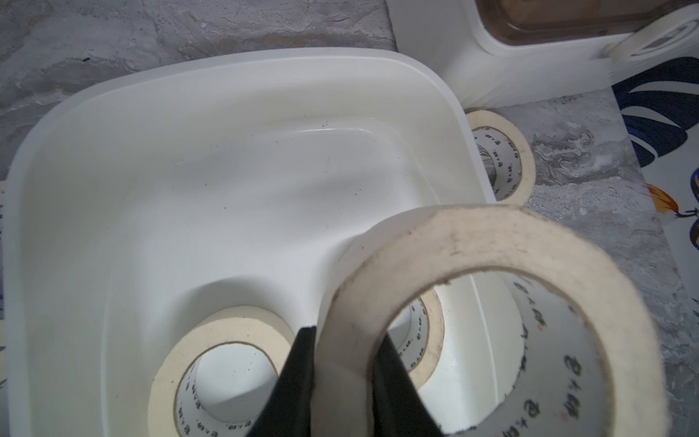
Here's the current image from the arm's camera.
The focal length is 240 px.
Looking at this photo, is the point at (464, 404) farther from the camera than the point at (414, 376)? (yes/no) Yes.
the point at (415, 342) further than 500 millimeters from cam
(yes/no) No.
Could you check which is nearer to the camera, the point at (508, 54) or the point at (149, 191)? The point at (508, 54).
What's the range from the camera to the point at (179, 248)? Around 234 millimeters.
